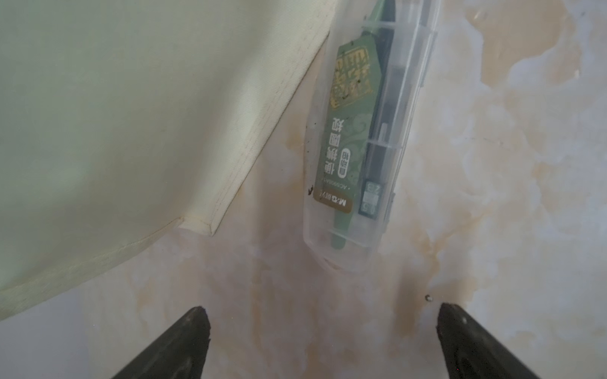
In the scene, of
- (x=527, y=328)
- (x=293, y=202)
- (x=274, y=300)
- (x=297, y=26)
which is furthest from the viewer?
(x=274, y=300)

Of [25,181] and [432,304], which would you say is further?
[432,304]

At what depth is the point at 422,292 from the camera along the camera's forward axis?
0.415 feet

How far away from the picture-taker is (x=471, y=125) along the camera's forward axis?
0.334ft

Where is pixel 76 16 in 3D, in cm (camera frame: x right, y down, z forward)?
(-6.0, -4.3, 7.0)

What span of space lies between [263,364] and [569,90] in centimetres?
24.0

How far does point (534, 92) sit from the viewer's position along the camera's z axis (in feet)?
0.293

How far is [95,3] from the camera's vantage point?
0.232ft

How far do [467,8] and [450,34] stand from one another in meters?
0.010

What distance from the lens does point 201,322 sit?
95 millimetres

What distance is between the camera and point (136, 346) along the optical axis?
12.90 inches

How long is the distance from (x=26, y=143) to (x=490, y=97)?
16.3 centimetres

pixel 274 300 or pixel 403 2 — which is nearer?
pixel 403 2

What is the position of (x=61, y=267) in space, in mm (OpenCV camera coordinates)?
(-112, 34, 127)

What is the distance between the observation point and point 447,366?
89 millimetres

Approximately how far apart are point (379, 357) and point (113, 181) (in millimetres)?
161

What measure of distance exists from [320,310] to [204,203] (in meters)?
0.104

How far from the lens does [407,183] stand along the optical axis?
0.397ft

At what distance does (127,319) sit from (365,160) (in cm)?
35.9

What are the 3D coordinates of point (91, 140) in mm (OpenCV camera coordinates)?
(-75, -16, 95)

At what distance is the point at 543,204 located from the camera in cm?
9.3

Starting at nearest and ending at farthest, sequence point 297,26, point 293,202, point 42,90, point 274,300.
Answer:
point 42,90 < point 297,26 < point 293,202 < point 274,300

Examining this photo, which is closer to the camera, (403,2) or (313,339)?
(403,2)
